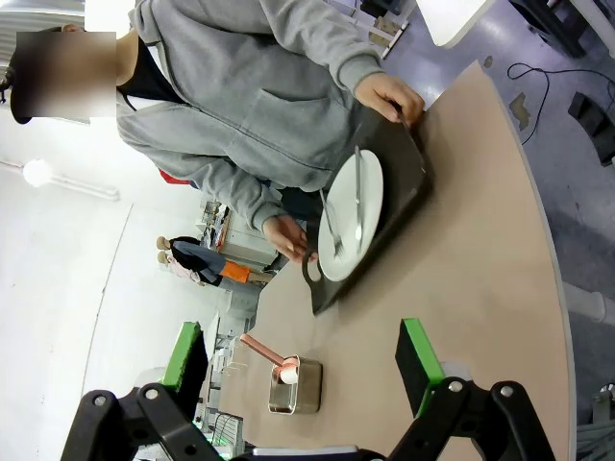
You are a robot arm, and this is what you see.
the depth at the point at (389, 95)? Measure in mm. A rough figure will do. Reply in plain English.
The depth of the point at (389, 95) is 522 mm.
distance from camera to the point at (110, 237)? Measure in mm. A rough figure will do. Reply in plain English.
The z-distance from the camera to the point at (110, 237) is 5213 mm.
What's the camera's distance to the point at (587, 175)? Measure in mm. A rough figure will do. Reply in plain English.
The photo places the point at (587, 175) at a depth of 960 mm.
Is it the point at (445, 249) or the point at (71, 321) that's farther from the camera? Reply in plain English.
Of the two, the point at (445, 249) and the point at (71, 321), the farther is the point at (71, 321).
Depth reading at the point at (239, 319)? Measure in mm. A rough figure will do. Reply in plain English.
The distance from the camera to the point at (239, 319) is 5712 mm.
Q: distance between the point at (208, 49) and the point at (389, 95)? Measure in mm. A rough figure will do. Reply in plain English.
A straight line from the point at (208, 49) to the point at (389, 95) would be 377 mm long.
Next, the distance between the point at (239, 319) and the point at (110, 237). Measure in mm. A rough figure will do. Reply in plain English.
The real-world distance between the point at (239, 319) and the point at (110, 237) is approximately 2599 mm.
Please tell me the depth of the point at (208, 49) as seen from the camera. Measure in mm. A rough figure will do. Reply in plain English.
The camera is separated from the point at (208, 49) by 615 mm.
